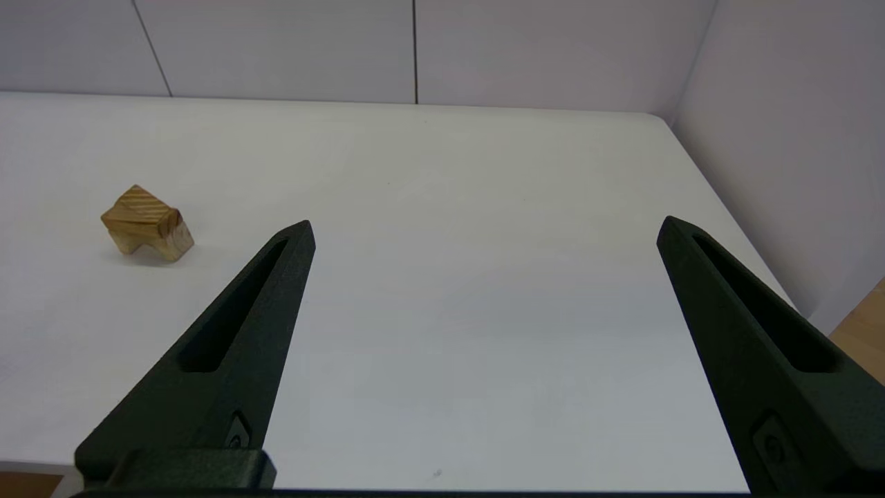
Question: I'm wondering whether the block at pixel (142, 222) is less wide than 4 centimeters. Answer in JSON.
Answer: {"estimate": false}

